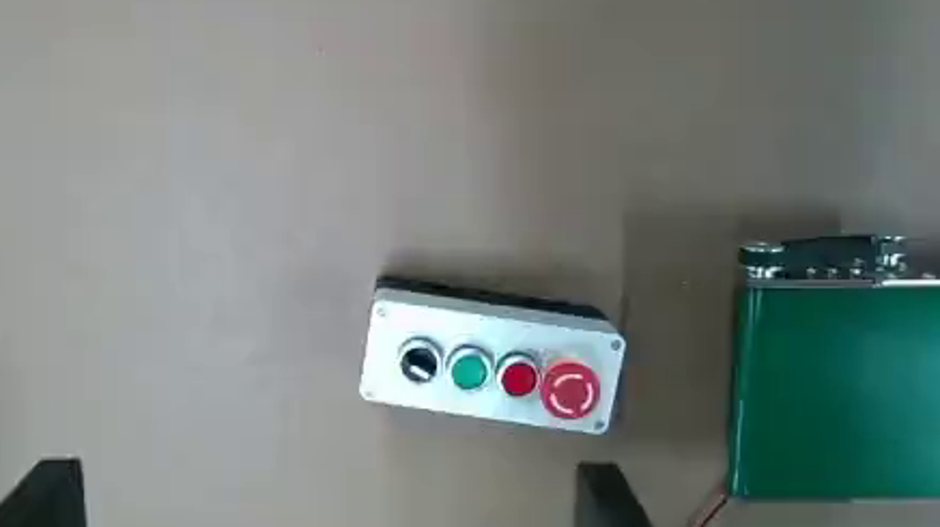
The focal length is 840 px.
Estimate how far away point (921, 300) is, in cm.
55.0
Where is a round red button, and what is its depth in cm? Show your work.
Pixel: (571, 392)
Edge pixels: (540, 390), (599, 390)
Size in pixels = 599 - 540 = 59 px
Physical size ≈ 3.7 cm
Depth = focal length × physical size / size in pixels = 840 × 3.7 / 59 = 52.7 cm
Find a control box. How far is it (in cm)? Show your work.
Pixel: (450, 349)
Edge pixels: (368, 338), (617, 374)
Size in pixels = √((617 - 368)² + (374 - 338)²) = 252 px
Physical size ≈ 16.8 cm
Depth = focal length × physical size / size in pixels = 840 × 16.8 / 252 = 56.0 cm
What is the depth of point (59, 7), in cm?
58.7
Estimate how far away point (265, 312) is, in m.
0.623
